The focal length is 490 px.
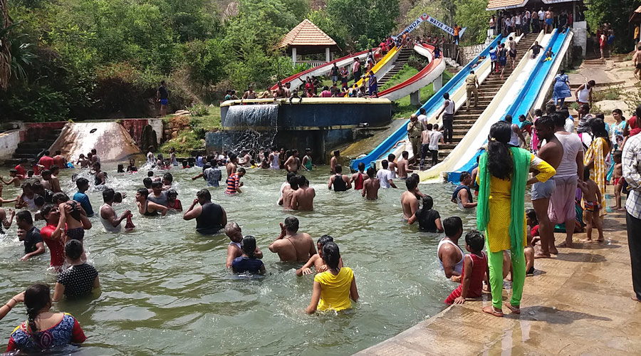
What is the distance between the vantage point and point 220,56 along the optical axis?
1240 inches

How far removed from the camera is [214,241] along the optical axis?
8.96 meters

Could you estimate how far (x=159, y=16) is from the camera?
32500mm

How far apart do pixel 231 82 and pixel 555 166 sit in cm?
2721

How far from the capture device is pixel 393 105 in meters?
24.1

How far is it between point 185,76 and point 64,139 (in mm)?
10132

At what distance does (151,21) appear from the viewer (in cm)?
3194

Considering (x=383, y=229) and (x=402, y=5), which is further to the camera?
(x=402, y=5)

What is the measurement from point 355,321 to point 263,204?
22.5 ft

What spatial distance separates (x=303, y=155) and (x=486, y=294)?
49.8 ft

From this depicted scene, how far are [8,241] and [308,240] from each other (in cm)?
604

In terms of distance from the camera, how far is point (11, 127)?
22484 millimetres

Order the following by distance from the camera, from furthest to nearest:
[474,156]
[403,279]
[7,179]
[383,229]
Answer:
[7,179]
[474,156]
[383,229]
[403,279]

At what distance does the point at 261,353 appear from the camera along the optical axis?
4.86 meters

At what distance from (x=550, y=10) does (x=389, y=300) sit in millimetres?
27478

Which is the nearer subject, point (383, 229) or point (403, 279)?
point (403, 279)

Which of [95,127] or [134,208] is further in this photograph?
[95,127]

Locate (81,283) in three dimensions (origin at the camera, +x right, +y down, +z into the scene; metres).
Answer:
(-2.99, 1.31, 6.17)

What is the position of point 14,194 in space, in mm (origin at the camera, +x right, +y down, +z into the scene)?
(-9261, 485, 14945)

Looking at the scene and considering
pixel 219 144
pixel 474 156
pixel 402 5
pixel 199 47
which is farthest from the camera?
pixel 402 5

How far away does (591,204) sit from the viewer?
6852 millimetres

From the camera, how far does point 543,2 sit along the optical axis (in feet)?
99.5

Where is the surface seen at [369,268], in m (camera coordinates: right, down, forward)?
(0.73, 1.35, 7.34)
